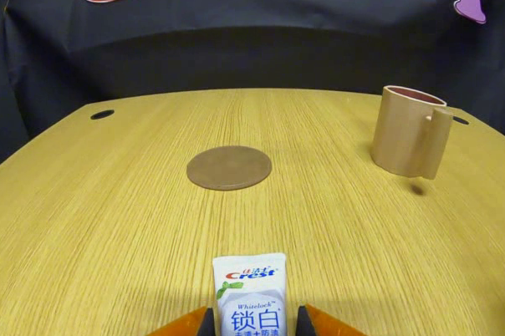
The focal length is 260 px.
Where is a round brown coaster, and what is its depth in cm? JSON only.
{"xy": [226, 168], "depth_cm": 28.0}
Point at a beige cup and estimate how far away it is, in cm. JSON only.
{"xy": [412, 130], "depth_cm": 23.4}
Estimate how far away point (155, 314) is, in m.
0.144
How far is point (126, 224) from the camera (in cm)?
20.8
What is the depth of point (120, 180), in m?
0.261
